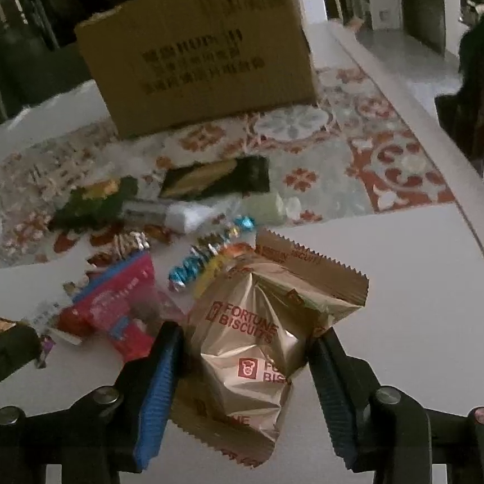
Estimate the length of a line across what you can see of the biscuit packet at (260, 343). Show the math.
Real size ≈ 4.1 cm
Edges: (195, 303), (299, 368)
Apparent size = √((299 - 195)² + (368 - 303)²) = 123 px
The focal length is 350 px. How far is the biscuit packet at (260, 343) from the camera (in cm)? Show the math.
Depth = focal length × real size / apparent size = 350 × 4.1 / 123 = 11.7 cm
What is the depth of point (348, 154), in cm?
26.8
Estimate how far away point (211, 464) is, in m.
0.133
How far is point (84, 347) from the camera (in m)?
0.194
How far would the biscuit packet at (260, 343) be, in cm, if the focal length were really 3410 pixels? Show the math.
Depth = focal length × real size / apparent size = 3410 × 4.1 / 123 = 113.7 cm
